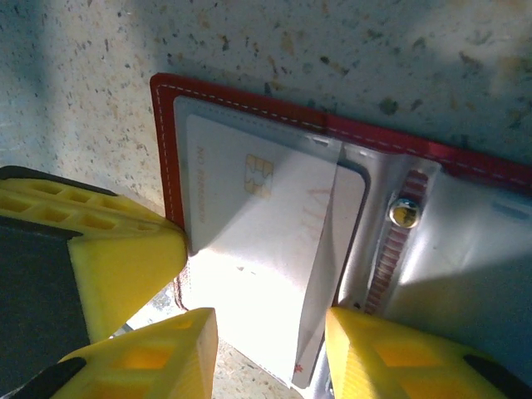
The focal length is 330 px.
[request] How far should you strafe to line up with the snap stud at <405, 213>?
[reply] Something like 0.027 metres to the right.
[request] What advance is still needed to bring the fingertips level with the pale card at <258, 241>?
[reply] 0.013 metres in the pointing direction.
